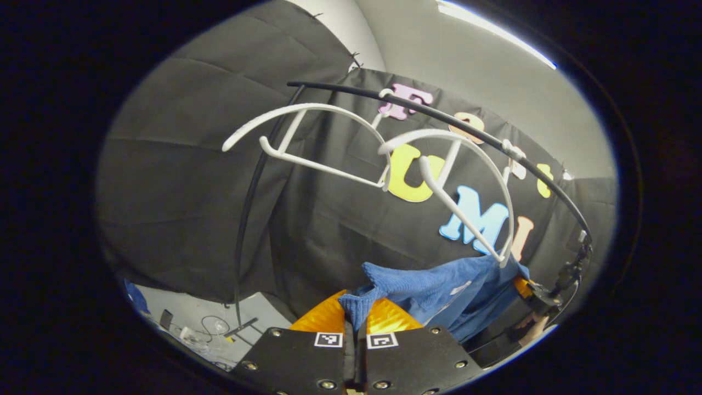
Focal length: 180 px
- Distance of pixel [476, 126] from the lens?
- Roughly 81.8 centimetres.
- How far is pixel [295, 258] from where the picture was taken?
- Roughly 95.9 centimetres.
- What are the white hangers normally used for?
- Hanging up clothes
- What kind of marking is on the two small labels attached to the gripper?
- Each label has a black and white square marker pattern, like a fiducial tag.
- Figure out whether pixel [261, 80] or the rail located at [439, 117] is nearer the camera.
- The rail located at [439, 117], it seems.
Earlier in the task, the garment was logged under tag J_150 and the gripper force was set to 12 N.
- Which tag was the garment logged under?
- The garment was logged under tag J_150.
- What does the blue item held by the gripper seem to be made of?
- It seems to be made of soft knitted or woven fabric.
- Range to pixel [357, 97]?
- Its depth is about 100.7 centimetres.
